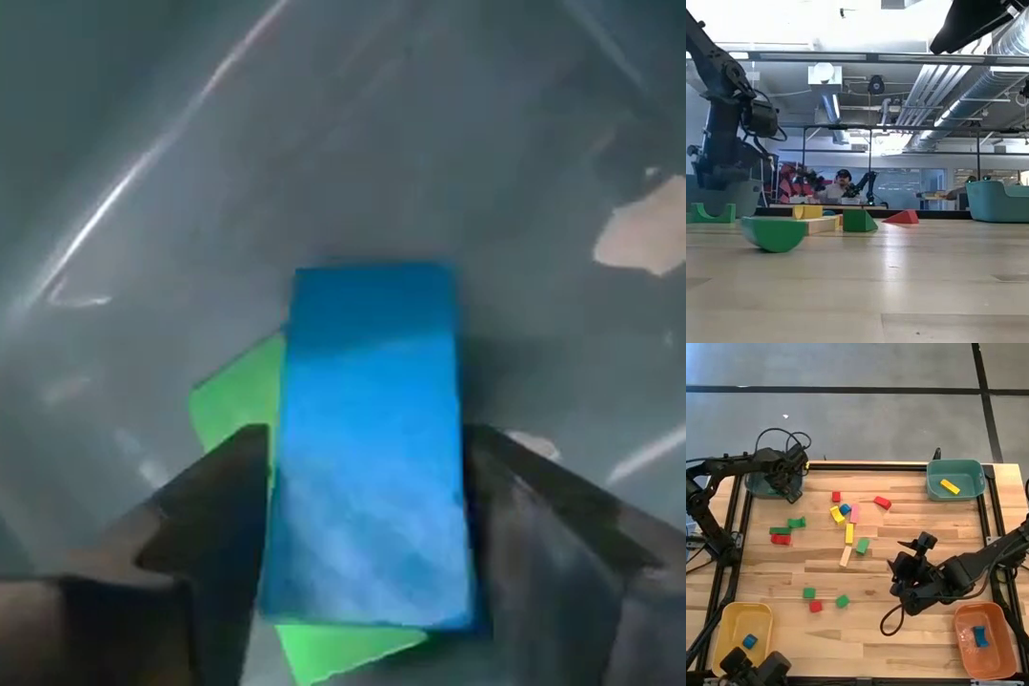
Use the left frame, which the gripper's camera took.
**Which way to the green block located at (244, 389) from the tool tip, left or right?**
left

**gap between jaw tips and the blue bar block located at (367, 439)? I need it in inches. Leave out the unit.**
0.5

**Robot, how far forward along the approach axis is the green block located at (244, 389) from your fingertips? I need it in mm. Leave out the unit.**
24

